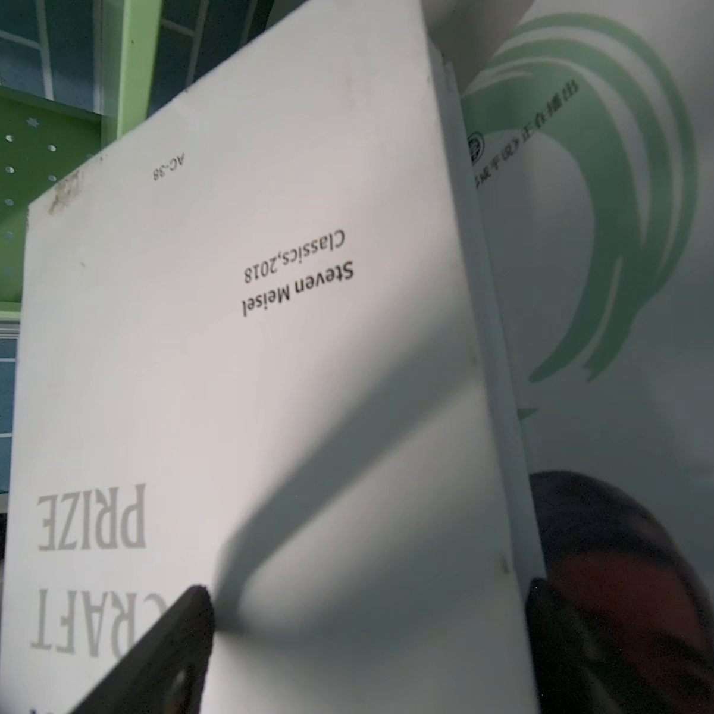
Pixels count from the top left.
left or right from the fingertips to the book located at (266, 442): left
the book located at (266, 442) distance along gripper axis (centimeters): 1.5
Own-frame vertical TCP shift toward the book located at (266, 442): up
